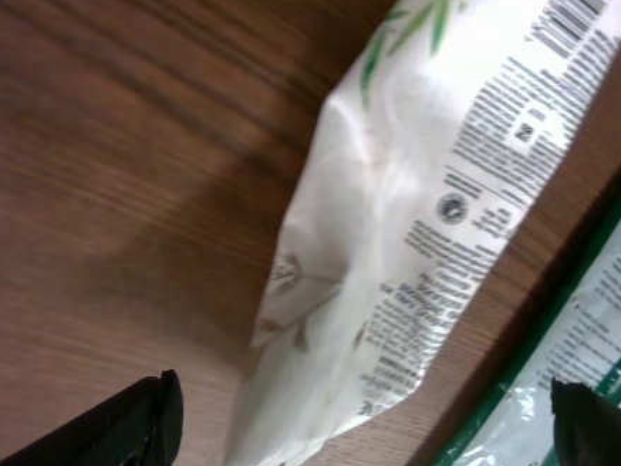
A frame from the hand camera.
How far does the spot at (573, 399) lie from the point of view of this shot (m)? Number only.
0.084

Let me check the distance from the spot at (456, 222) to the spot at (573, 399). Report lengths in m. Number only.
0.052

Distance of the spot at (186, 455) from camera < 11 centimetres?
no

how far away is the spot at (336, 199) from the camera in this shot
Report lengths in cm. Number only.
12.3

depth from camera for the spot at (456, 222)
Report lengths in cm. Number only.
12.0

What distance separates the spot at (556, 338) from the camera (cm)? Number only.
18.3

